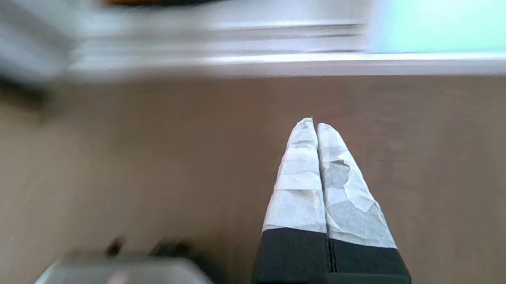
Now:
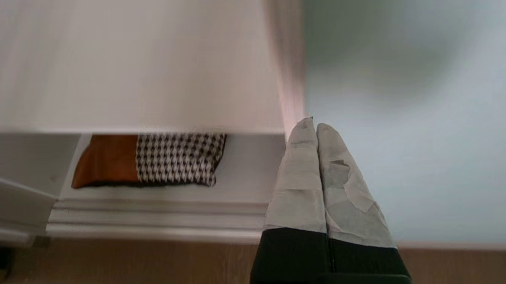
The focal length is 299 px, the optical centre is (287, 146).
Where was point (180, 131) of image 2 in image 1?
out of view
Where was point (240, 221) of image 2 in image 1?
[288, 42]
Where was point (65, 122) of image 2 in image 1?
out of view
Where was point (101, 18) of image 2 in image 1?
out of view
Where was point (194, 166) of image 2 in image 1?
out of view
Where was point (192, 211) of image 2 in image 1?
[231, 35]
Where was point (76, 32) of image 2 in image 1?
out of view
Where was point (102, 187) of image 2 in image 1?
[128, 16]
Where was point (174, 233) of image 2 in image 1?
[214, 59]
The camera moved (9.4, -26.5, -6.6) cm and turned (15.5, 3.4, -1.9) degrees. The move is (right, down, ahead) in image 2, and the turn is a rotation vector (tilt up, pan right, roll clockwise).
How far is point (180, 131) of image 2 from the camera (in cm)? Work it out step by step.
In image 1: out of view, so can't triangulate
Depth by eye ≈ 43.2 cm
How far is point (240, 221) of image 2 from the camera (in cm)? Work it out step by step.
In image 1: (288, 42)
Lens distortion: small
Corrected for the turn = (288, 42) rotated by (-15.5, -3.4, 1.9) degrees = (273, 127)
Parallax in y = 127 - 221 = -94 px
Pixels from centre = 127 - 146 = -19 px
Depth = (focal length * move down - pixels from centre * move ahead) / parallax = (299 * (-26.5) - (-19) * (-6.6)) / (-94) = (-7923.5 - 125.4) / (-94) = -8048.9 / (-94) = 85.6 cm
